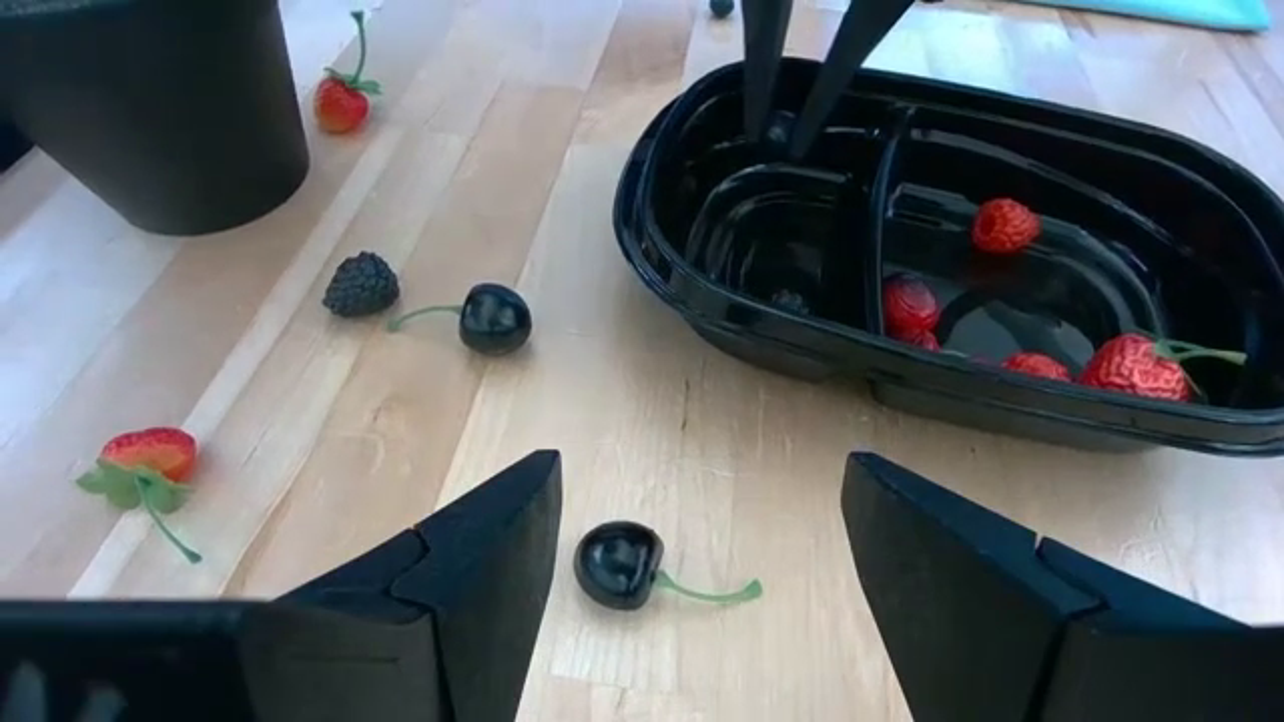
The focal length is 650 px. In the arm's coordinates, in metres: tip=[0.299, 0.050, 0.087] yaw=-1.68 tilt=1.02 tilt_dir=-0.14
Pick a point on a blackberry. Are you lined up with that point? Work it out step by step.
Blackberry: pixel (364, 289)
Going straight down, the gripper lands at: (669, 644)
Error right in the picture ~ -0.112 m
Error up in the picture ~ 0.119 m
Picture right, in the arm's axes = (cos(yaw), sin(yaw)) = (cos(-1.68), sin(-1.68)) = (-0.109, -0.994)
Picture up, in the arm's axes = (-sin(yaw), cos(yaw)) = (0.994, -0.109)
Move = error right * picture right + error up * picture up = -0.112 * (-0.109, -0.994) + 0.119 * (0.994, -0.109) = (0.130, 0.098) m
New position = tip + move = (0.299, 0.050) + (0.130, 0.098) = (0.429, 0.148) m
Distance to move = sqrt(0.130**2 + 0.098**2) = 0.163 m
Lined up (within 0.02 m)? 0.163 >= 0.02, so no
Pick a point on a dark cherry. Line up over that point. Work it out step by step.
Dark cherry: pixel (492, 311)
Going straight down, the gripper lands at: (669, 644)
Error right in the picture ~ -0.062 m
Error up in the picture ~ 0.105 m
Picture right, in the arm's axes = (cos(yaw), sin(yaw)) = (cos(-1.68), sin(-1.68)) = (-0.109, -0.994)
Picture up, in the arm's axes = (-sin(yaw), cos(yaw)) = (0.994, -0.109)
Move = error right * picture right + error up * picture up = -0.062 * (-0.109, -0.994) + 0.105 * (0.994, -0.109) = (0.111, 0.050) m
New position = tip + move = (0.299, 0.050) + (0.111, 0.050) = (0.410, 0.100) m
Distance to move = sqrt(0.111**2 + 0.050**2) = 0.122 m
Lined up to begin with (within 0.02 m)? 0.122 >= 0.02, so no
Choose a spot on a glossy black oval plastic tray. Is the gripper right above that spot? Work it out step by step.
Glossy black oval plastic tray: pixel (765, 237)
Going straight down, the gripper lands at: (669, 644)
Error right in the picture ~ 0.045 m
Error up in the picture ~ 0.165 m
Picture right, in the arm's axes = (cos(yaw), sin(yaw)) = (cos(-1.68), sin(-1.68)) = (-0.109, -0.994)
Picture up, in the arm's axes = (-sin(yaw), cos(yaw)) = (0.994, -0.109)
Move = error right * picture right + error up * picture up = 0.045 * (-0.109, -0.994) + 0.165 * (0.994, -0.109) = (0.159, -0.063) m
New position = tip + move = (0.299, 0.050) + (0.159, -0.063) = (0.458, -0.013) m
Distance to move = sqrt(0.159**2 + (-0.063)**2) = 0.171 m
Lined up (within 0.02 m)? 0.171 >= 0.02, so no
